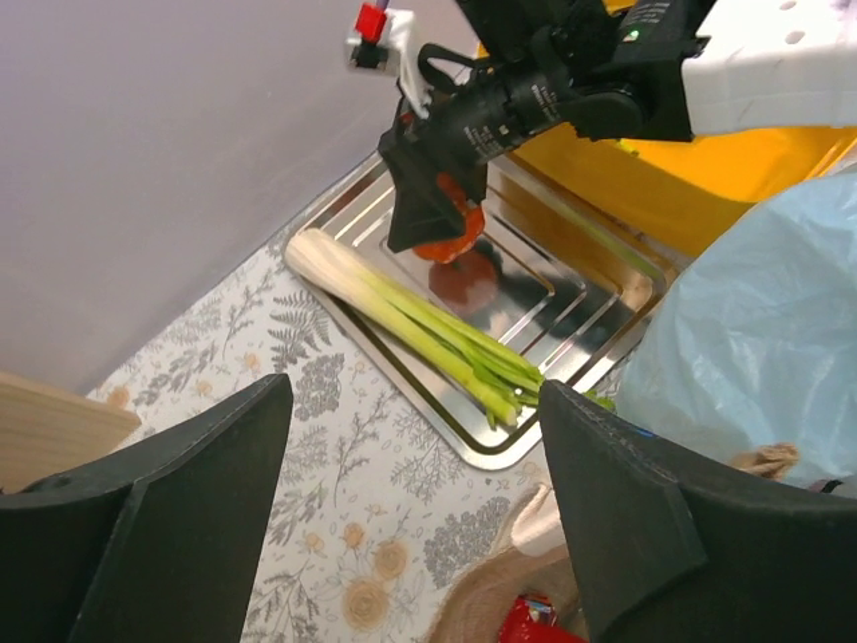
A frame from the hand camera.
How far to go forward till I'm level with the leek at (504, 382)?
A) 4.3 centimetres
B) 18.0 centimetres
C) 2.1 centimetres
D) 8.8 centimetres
B
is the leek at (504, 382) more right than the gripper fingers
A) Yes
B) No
A
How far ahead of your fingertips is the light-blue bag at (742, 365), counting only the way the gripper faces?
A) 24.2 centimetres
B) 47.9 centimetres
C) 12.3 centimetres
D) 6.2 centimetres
D
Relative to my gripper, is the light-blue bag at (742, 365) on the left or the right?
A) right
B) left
A
